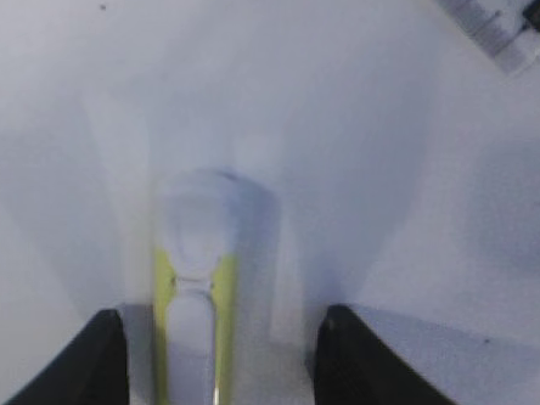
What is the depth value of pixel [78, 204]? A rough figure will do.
About 4 inches
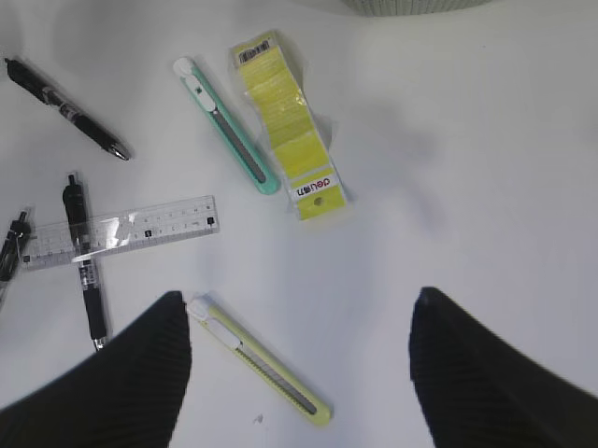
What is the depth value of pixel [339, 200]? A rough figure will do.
About 13 inches
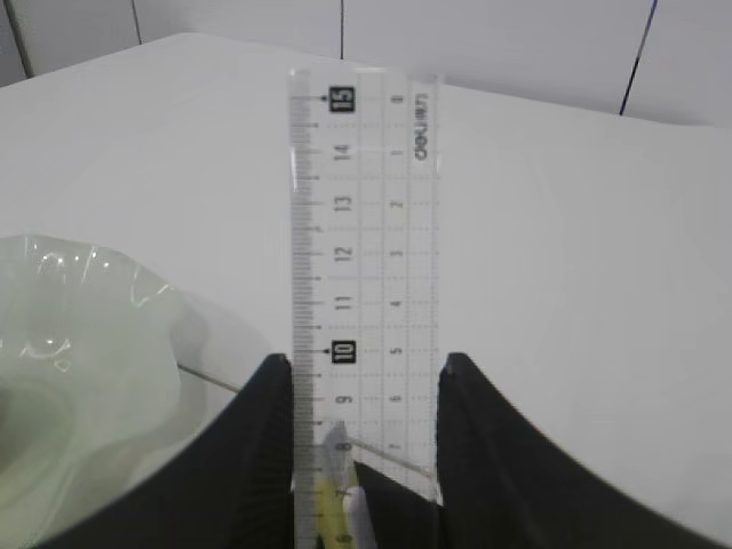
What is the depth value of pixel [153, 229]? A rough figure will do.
About 18 inches
